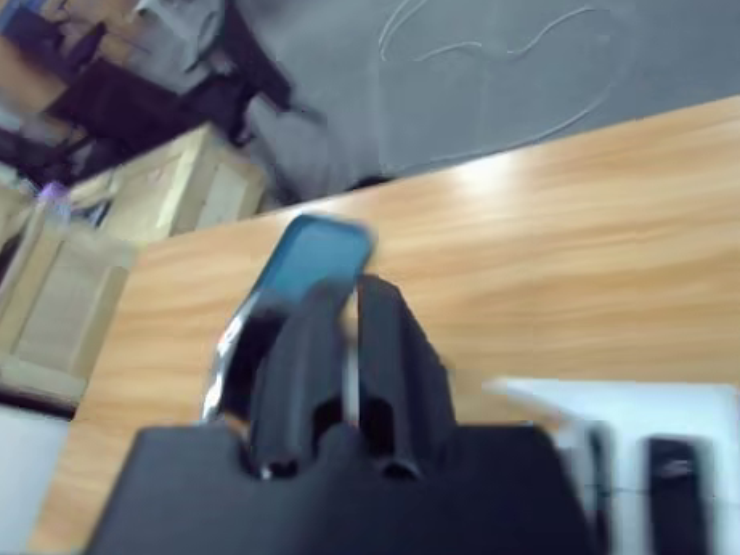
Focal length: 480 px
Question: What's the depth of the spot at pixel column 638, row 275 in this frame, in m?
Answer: 0.422 meters.

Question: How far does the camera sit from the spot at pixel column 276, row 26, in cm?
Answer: 295.8 centimeters.

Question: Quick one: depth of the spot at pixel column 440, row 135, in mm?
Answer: 1760 millimeters.

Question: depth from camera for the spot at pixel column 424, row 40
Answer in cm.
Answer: 208.0 centimeters.

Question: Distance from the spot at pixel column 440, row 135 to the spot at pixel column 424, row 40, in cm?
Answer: 57.6 centimeters.

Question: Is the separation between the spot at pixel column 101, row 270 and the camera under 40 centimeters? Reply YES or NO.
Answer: NO.

